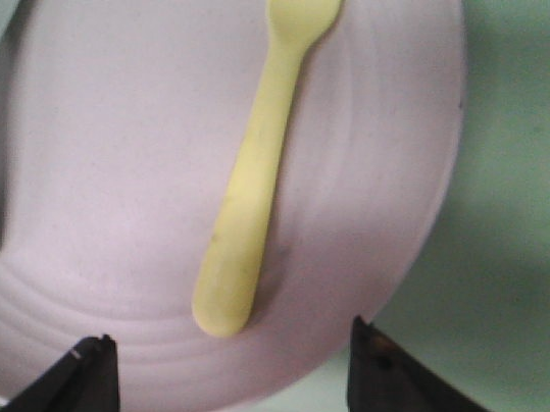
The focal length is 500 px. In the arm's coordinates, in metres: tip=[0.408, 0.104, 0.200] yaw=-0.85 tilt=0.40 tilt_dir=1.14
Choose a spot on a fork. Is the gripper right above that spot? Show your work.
Fork: pixel (229, 274)
Where the gripper would land: (262, 321)
Offset right in the image ≈ -0.012 m
Offset up in the image ≈ 0.016 m
Image right, in the arm's axes = (cos(yaw), sin(yaw)) = (cos(-0.85), sin(-0.85)) = (0.660, -0.751)
Image up, in the arm's axes = (-sin(yaw), cos(yaw)) = (0.751, 0.660)
Move = offset right × image right + offset up × image up = -0.012 × (0.660, -0.751) + 0.016 × (0.751, 0.660) = (0.004, 0.020) m
Goal = tip + move = (0.408, 0.104) + (0.004, 0.020) = (0.412, 0.124) m
Distance to move = √(0.004² + 0.020²) = 0.02040 m
Lined up (within 0.02 m)? 0.02040 ≥ 0.02, so no
